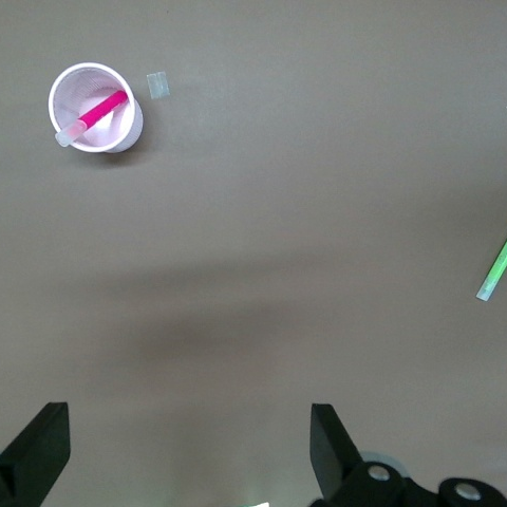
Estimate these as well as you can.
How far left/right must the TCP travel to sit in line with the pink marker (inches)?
left 5.4
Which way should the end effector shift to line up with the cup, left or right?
left
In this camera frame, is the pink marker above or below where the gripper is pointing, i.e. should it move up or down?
up
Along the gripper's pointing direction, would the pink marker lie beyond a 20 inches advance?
no
